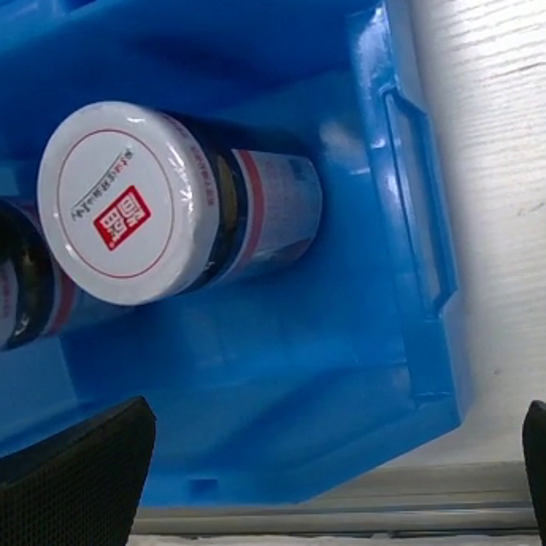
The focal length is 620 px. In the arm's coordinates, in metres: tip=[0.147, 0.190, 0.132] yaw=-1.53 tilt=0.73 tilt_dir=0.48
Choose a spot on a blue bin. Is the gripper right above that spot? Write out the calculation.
Blue bin: at (288, 381)
Where the gripper would land: (416, 353)
Error right in the image: about -0.071 m
Error up in the image: about -0.029 m
Image right, in the arm's axes = (cos(yaw), sin(yaw)) = (cos(-1.53), sin(-1.53)) = (0.041, -0.999)
Image up, in the arm's axes = (-sin(yaw), cos(yaw)) = (0.999, 0.041)
Move = error right * image right + error up * image up = -0.071 * (0.041, -0.999) + (-0.029) * (0.999, 0.041) = (-0.032, 0.070) m
New position = tip + move = (0.147, 0.190) + (-0.032, 0.070) = (0.115, 0.260) m
Distance to move = sqrt((-0.032)^2 + 0.070^2) = 0.077 m
Lined up (within 0.02 m)? 0.077 >= 0.02, so no
